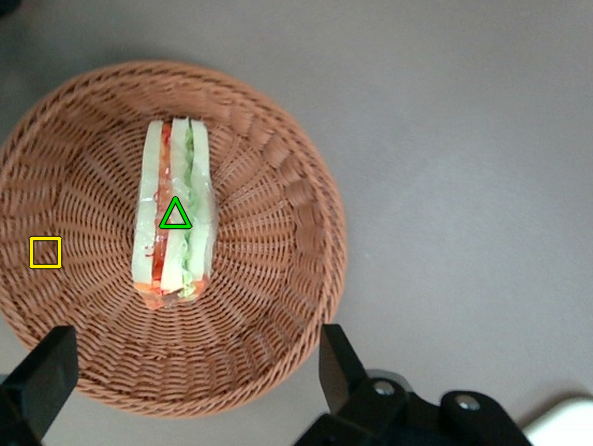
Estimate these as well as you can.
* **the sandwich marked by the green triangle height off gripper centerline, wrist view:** up by 20 mm
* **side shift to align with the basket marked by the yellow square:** left by 174 mm
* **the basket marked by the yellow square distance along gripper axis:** 209 mm
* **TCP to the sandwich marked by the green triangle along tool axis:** 121 mm
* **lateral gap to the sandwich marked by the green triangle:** left by 39 mm
